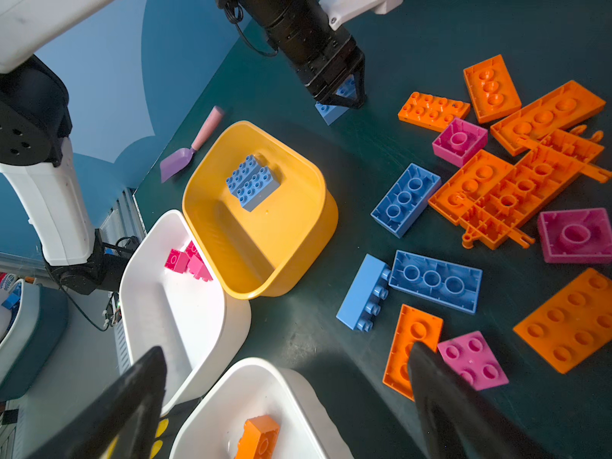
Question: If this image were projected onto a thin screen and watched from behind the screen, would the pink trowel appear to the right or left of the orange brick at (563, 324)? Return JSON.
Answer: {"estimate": "right"}

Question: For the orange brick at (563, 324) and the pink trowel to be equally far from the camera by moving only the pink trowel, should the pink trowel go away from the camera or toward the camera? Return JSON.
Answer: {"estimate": "toward the camera"}

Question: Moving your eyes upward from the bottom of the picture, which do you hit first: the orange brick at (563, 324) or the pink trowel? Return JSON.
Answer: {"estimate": "the orange brick"}

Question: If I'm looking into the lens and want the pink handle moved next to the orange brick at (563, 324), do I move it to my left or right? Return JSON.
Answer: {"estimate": "left"}

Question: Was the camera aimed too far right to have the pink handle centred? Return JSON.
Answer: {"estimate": "yes"}

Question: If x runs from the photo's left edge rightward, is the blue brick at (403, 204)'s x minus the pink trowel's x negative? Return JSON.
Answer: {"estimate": "no"}

